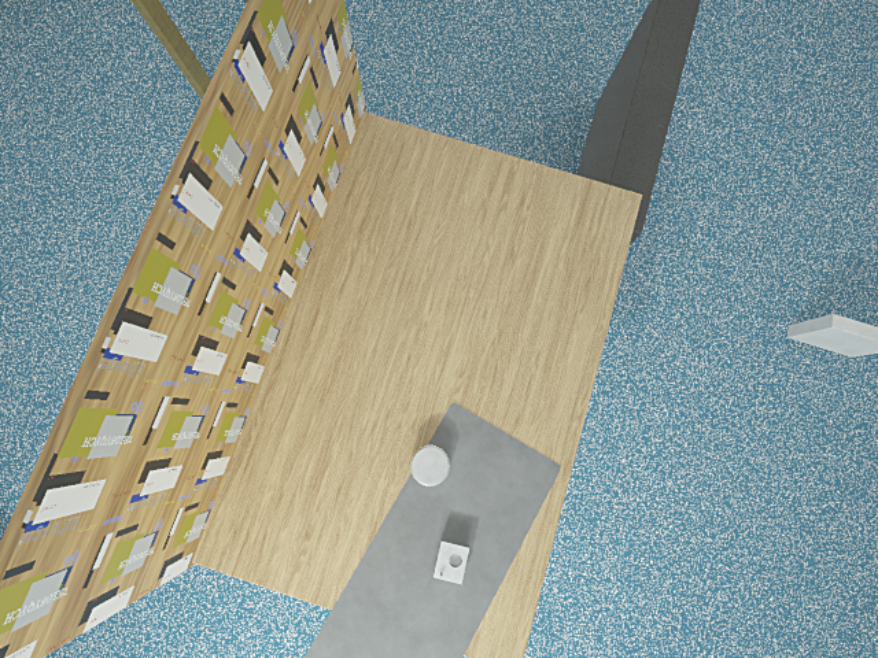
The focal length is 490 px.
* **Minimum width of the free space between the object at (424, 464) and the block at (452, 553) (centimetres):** 11 cm
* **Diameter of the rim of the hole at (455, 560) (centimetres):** 3 cm
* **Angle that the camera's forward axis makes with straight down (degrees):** 11 degrees
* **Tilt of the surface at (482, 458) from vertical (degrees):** 90 degrees
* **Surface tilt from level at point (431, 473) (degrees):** 0 degrees
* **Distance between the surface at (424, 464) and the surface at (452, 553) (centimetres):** 19 cm
